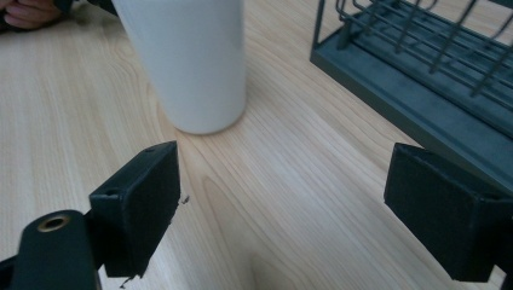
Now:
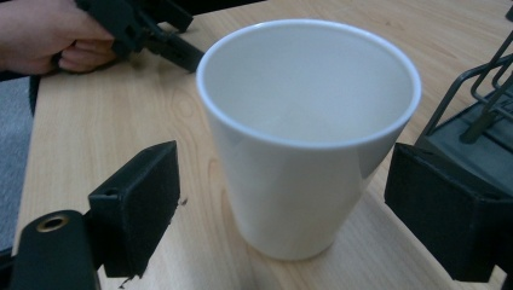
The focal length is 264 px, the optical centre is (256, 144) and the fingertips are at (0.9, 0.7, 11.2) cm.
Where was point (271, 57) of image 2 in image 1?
out of view
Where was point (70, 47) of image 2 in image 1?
[13, 3]
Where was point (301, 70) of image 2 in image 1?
out of view
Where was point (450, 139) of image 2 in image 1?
[331, 50]
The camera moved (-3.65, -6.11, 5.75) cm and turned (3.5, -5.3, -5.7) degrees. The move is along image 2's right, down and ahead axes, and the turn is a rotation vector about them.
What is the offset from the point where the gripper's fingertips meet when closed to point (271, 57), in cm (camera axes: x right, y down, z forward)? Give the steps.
Same point in image 1: out of view, so can't triangulate
Depth: about 12.4 cm
Right of the camera = (x - centre x) * depth / focal length = (271 - 256) * 12.4 / 264 = 0.7 cm
Down from the camera = (y - centre y) * depth / focal length = (57 - 144) * 12.4 / 264 = -4.1 cm
Offset = (right, down, depth) - fingertips = (0.7, -4.1, 12.4) - (0.9, 0.7, 11.2) = (-0.2, -4.8, 1.2) cm
Between the fingers? no
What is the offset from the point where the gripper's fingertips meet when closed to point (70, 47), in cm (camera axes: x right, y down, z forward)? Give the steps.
Same point in image 1: (13, 3)
Lens distortion: small
Corrected for the turn = (13, 3) rotated by (-3.5, 5.3, 5.7) degrees = (73, 13)
Shift in y = 13 - 47 = -34 px
Pixels from centre = 13 - 144 = -131 px
Depth = (focal length * move down - pixels from centre * move ahead) / shift = (264 * (-6.11) - (-131) * 5.75) / (-34) = (-1613.04 - (-753.25)) / (-34) = -859.79 / (-34) = 25.3 cm
Right of the camera: about -18.0 cm
Down from the camera: about -9.4 cm
Offset = (right, down, depth) - fingertips = (-18.0, -9.4, 25.3) - (0.9, 0.7, 11.2) = (-18.9, -10.1, 14.1) cm
Between the fingers? no
